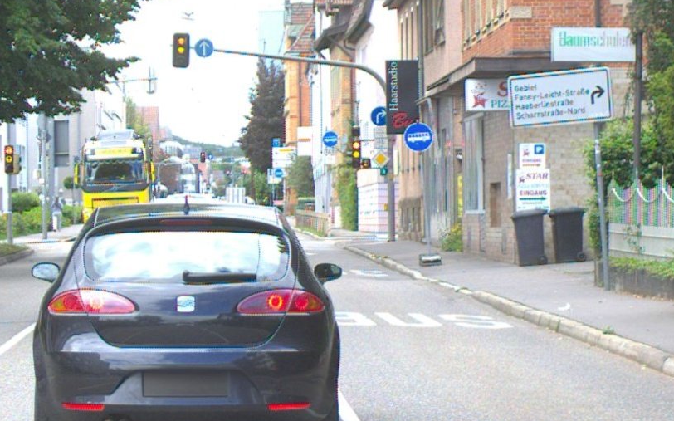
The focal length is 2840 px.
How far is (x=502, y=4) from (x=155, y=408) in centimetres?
4813

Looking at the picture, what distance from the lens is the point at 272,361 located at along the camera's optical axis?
49.3 ft

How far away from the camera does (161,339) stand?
15.0m

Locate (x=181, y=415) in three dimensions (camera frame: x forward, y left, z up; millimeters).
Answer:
(15044, 825, -1078)

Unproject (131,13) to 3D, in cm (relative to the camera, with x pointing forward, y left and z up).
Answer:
(7443, 537, 511)

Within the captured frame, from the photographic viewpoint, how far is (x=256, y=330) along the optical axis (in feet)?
49.6

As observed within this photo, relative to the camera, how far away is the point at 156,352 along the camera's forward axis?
49.5 feet

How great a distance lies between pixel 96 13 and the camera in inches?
2930

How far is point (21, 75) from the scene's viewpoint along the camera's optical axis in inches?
2825

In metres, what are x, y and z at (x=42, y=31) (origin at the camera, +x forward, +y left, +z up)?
(69.09, 7.16, 4.35)

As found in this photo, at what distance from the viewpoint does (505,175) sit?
205 feet

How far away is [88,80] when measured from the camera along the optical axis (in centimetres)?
7434

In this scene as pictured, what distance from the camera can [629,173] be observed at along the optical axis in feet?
159
